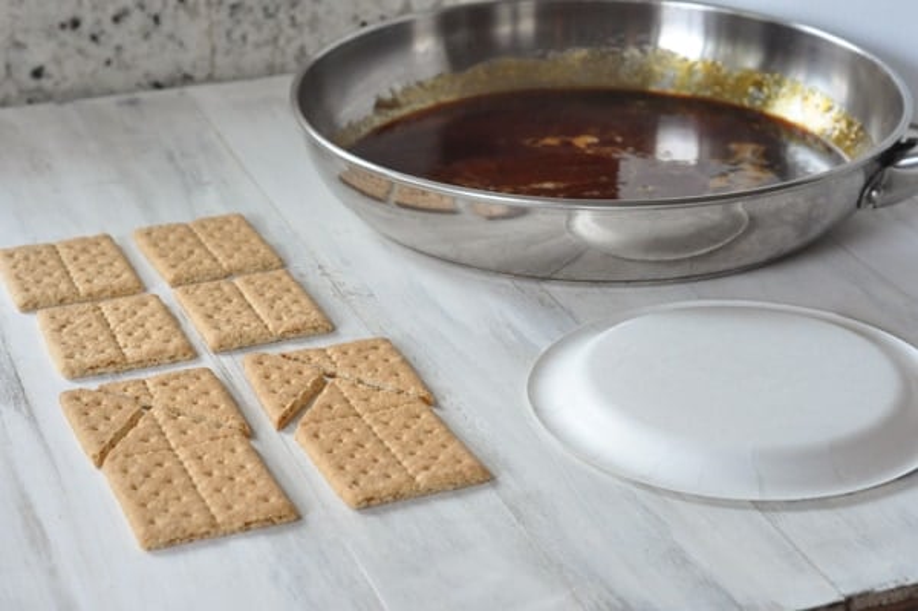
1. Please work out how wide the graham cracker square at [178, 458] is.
about 7.0 cm
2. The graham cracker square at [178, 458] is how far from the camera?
about 97.3 cm
